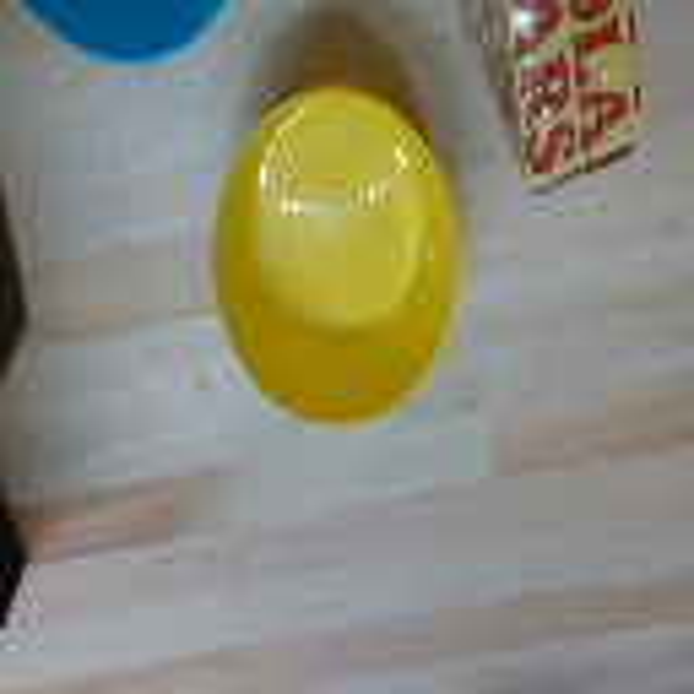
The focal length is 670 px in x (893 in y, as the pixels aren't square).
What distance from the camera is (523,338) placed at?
34.6 centimetres

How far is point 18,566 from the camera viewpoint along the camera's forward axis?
37.7 centimetres

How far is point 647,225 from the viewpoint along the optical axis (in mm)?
329

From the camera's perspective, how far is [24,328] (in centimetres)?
34.0

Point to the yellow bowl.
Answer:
(338,252)

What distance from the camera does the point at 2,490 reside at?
0.369 meters

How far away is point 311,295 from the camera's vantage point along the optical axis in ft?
1.089

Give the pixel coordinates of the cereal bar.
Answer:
(566, 89)

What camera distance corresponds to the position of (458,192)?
32.2 cm

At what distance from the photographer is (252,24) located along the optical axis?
29.9cm
